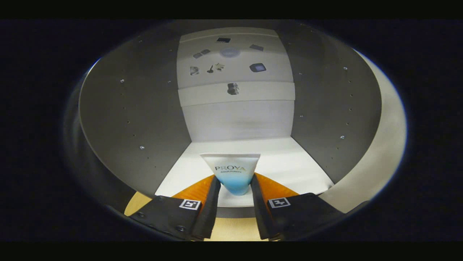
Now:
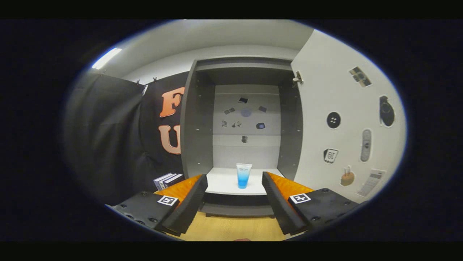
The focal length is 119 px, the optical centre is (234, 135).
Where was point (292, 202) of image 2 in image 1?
on the gripper
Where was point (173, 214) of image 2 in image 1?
on the gripper
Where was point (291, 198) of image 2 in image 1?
on the gripper
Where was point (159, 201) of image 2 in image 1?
on the gripper
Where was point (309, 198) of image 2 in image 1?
on the gripper
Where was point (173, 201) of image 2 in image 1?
on the gripper
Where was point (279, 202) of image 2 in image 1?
on the gripper
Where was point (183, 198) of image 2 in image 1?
on the gripper
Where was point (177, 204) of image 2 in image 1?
on the gripper
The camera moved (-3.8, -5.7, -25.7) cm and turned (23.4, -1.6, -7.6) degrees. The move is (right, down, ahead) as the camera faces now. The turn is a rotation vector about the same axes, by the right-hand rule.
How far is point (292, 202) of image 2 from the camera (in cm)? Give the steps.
In image 1: it moves with the camera, so can't triangulate
Depth by eye ≈ 7.3 cm
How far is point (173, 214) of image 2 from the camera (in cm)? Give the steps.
In image 1: it moves with the camera, so can't triangulate
Depth by eye ≈ 5.8 cm
